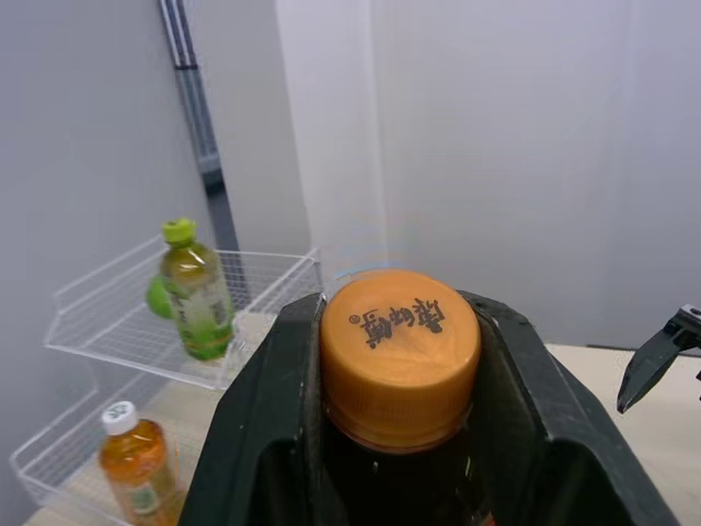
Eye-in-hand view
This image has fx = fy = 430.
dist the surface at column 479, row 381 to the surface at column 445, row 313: 1.4 cm
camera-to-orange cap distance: 7.3 cm
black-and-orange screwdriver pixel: no black-and-orange screwdriver in view
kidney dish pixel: no kidney dish visible
